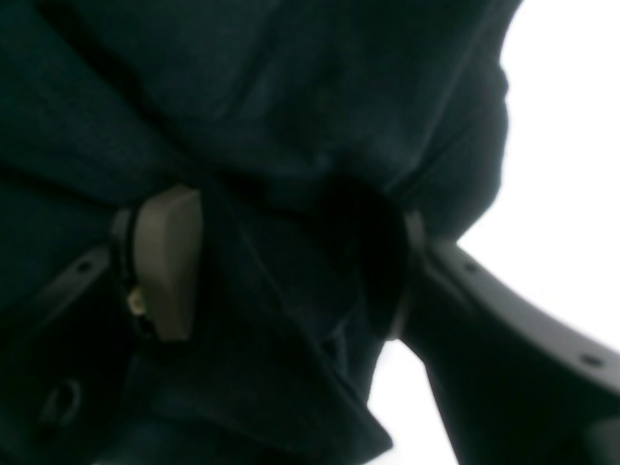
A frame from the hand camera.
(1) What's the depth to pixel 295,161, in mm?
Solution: about 101 mm
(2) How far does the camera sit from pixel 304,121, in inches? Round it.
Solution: about 4 in
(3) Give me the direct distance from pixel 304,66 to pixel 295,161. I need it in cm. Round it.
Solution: about 3 cm
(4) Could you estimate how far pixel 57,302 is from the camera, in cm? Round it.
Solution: about 6 cm
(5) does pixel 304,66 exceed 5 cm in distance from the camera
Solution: yes
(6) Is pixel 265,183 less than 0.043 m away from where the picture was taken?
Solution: no
